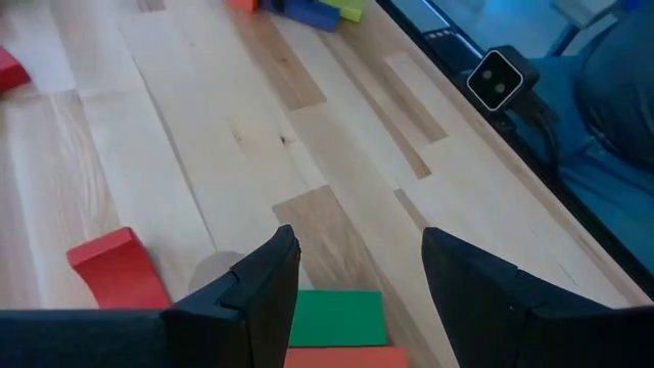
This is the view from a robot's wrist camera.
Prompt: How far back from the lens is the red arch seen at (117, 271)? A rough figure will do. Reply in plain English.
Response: Looking through the camera, the red arch seen at (117, 271) is about 0.17 m away.

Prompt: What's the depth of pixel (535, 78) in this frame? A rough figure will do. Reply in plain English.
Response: The distance from the camera to pixel (535, 78) comes out to 0.29 m.

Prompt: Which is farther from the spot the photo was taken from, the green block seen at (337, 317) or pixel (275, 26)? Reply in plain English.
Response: Out of the green block seen at (337, 317) and pixel (275, 26), the one further from the camera is pixel (275, 26).

